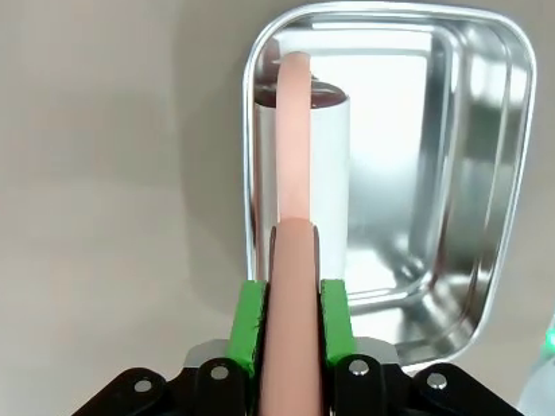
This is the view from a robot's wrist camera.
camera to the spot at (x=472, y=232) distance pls 250 mm
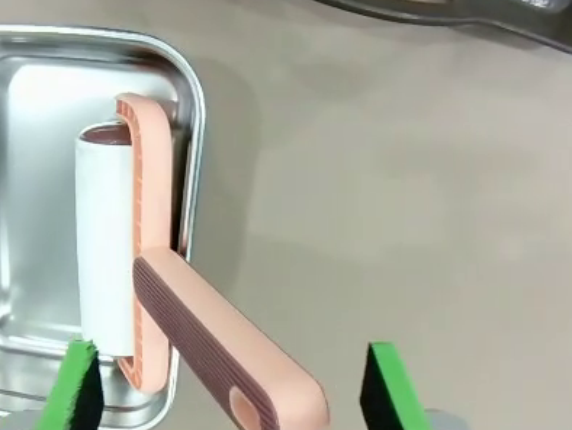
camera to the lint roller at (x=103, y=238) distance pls 214 mm
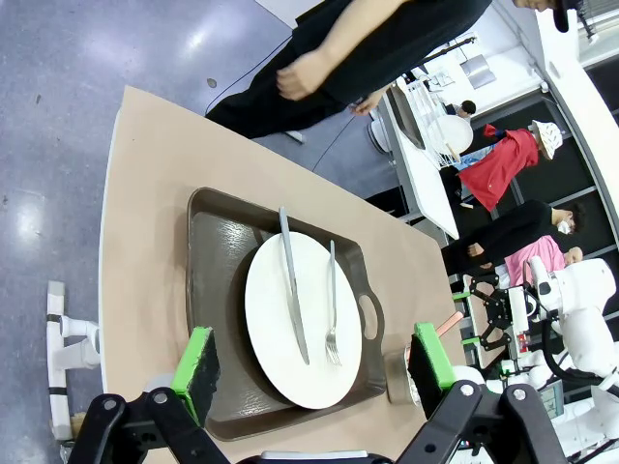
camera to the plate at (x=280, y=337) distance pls 434 mm
